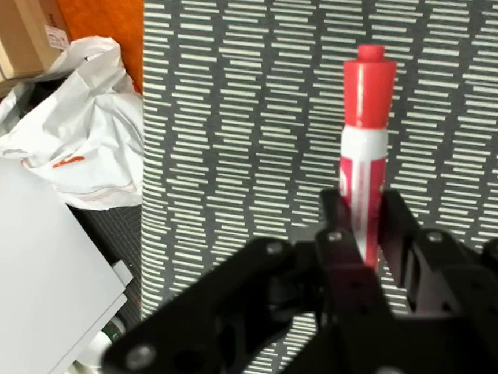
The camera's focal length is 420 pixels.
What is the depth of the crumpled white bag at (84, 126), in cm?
84.0
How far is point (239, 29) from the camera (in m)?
0.308
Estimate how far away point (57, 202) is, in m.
0.923
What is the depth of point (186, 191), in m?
0.349
